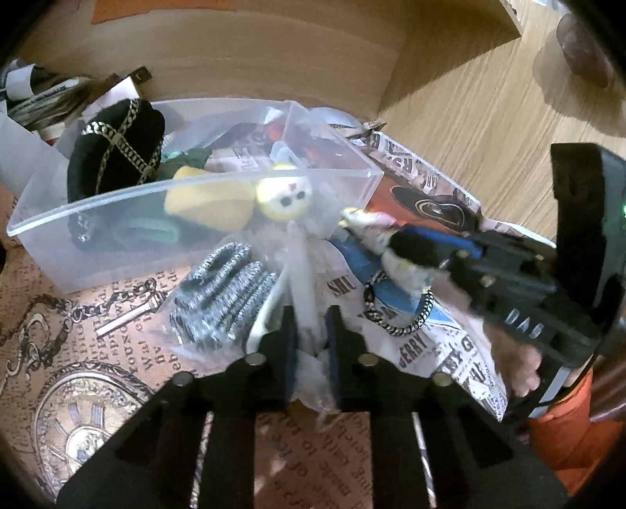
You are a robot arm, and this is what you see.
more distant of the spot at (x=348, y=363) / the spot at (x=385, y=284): the spot at (x=385, y=284)
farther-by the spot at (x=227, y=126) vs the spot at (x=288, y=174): 4 inches
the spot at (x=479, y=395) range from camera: 5 inches
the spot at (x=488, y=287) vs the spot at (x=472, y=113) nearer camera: the spot at (x=488, y=287)
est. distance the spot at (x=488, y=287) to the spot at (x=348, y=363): 3 inches
